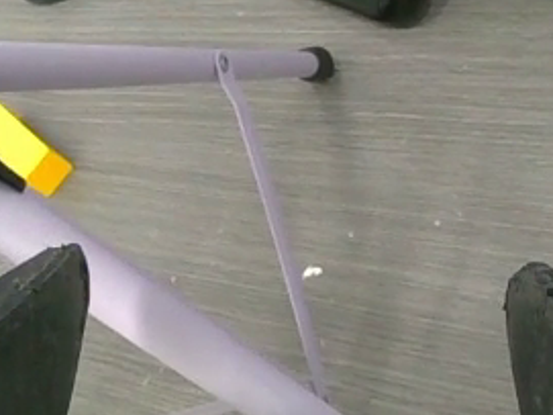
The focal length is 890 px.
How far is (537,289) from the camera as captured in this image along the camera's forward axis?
129mm

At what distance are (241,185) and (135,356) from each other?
108 mm

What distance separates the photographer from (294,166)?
477 mm

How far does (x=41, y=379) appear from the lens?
129 mm

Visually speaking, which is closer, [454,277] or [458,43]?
[454,277]

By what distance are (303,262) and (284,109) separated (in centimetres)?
9.6

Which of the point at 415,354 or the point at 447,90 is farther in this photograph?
the point at 447,90

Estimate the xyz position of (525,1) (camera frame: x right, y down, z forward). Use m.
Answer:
(0.130, -0.107, 0.451)

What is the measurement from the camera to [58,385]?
0.14 meters

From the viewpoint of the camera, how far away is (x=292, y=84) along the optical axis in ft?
1.65

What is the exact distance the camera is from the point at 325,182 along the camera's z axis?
0.46 metres

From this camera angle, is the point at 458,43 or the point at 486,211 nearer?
the point at 486,211

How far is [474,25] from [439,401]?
0.649 ft

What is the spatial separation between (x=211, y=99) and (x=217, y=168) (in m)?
0.05

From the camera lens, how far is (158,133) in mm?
535

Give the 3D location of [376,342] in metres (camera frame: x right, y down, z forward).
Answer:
(0.047, 0.063, 0.414)

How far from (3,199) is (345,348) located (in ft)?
0.78

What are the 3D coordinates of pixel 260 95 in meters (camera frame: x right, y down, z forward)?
(-0.009, -0.065, 0.509)

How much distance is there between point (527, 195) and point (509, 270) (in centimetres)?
3.8

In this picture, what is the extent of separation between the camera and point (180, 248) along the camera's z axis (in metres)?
0.49

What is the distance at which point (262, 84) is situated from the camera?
0.51 meters
